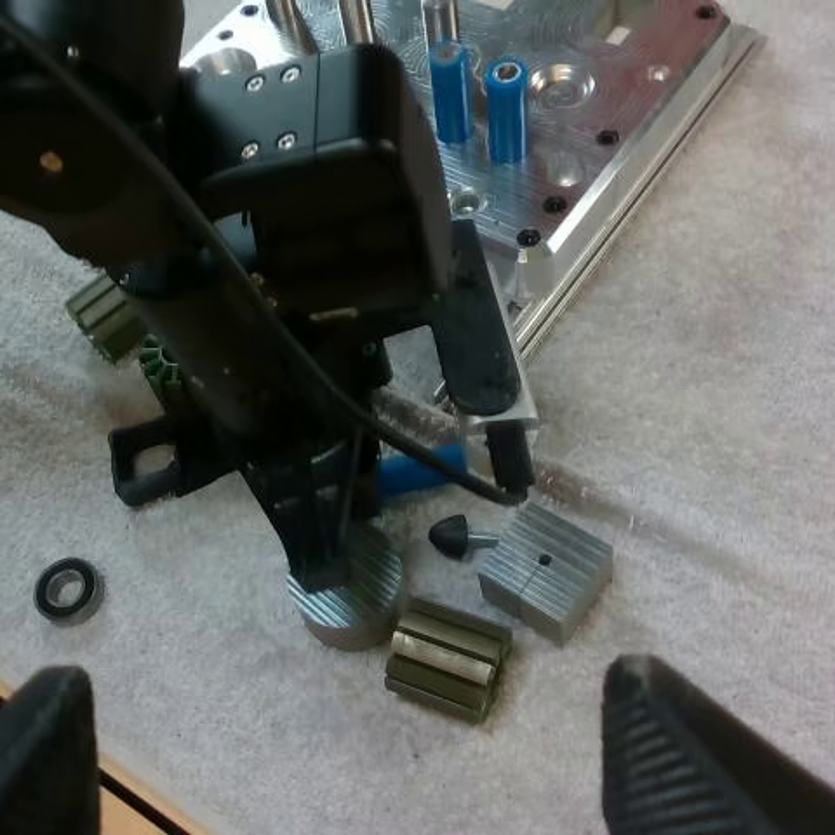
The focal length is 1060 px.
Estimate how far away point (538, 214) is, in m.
0.486
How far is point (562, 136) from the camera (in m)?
0.507
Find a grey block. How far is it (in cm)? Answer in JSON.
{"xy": [547, 569], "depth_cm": 43.3}
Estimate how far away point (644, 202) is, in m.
0.547
